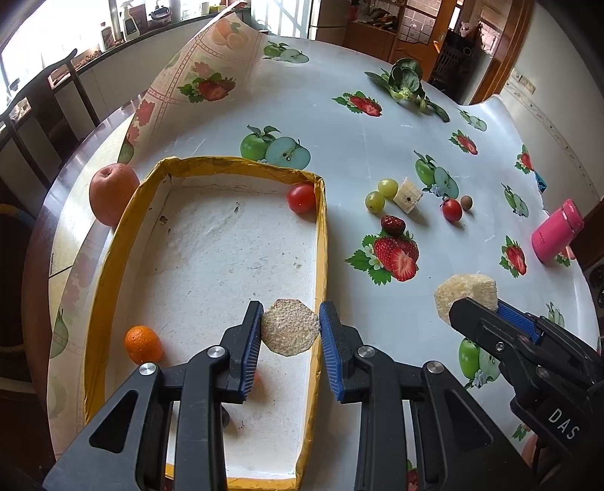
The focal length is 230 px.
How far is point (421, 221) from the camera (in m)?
0.27
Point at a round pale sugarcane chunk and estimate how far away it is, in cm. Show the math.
Location: (289, 331)
Edges: (266, 310), (311, 346)
Span in the image = √((311 - 266)² + (346 - 310)²) = 58 px
True span ≈ 2.9 cm
Depth = focal length · true span / span in the image = 230 · 2.9 / 58 = 11.5 cm
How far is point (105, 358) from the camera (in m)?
0.14
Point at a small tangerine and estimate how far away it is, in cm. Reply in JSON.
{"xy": [143, 344], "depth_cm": 14.8}
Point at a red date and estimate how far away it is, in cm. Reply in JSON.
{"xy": [393, 224], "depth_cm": 24.2}
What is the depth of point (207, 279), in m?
0.21
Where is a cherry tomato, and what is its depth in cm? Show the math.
Location: (301, 198)
Edges: (299, 184), (303, 213)
Span in the image = √((303 - 299)² + (213 - 184)²) = 29 px
True span ≈ 3.1 cm
Depth = focal length · true span / span in the image = 230 · 3.1 / 29 = 24.6 cm
